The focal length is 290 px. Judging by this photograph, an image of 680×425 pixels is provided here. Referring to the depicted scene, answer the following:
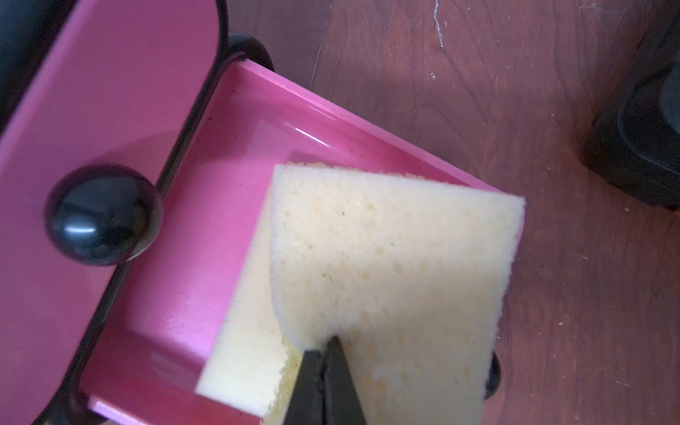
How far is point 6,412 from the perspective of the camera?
92 mm

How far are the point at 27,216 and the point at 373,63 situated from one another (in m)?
0.239

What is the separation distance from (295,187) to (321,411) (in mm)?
53

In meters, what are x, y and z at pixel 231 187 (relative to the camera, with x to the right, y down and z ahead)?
(-0.066, -0.014, 0.169)

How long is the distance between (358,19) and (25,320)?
0.931ft

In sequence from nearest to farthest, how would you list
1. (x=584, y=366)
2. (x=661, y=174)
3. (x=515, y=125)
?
(x=661, y=174), (x=584, y=366), (x=515, y=125)

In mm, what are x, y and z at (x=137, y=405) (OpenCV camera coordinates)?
(-95, 84, 136)

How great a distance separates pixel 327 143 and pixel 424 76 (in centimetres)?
11.7

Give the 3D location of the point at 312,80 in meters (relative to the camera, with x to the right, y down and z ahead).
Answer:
(-0.025, -0.111, 0.252)

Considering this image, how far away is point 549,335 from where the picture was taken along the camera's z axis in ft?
0.641

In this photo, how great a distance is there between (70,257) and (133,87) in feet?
0.177

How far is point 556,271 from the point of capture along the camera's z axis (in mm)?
200

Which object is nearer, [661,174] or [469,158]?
[661,174]

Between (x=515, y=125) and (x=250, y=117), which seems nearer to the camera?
(x=250, y=117)

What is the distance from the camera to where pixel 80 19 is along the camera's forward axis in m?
0.072

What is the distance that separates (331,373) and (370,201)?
43mm

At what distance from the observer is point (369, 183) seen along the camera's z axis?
3.34 inches

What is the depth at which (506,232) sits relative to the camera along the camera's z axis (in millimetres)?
86

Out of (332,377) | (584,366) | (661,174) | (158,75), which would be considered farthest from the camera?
(584,366)

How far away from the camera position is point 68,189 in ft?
0.262

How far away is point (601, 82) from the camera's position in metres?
0.214

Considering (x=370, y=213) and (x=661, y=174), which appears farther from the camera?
(x=661, y=174)

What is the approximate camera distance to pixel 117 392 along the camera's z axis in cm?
13.5
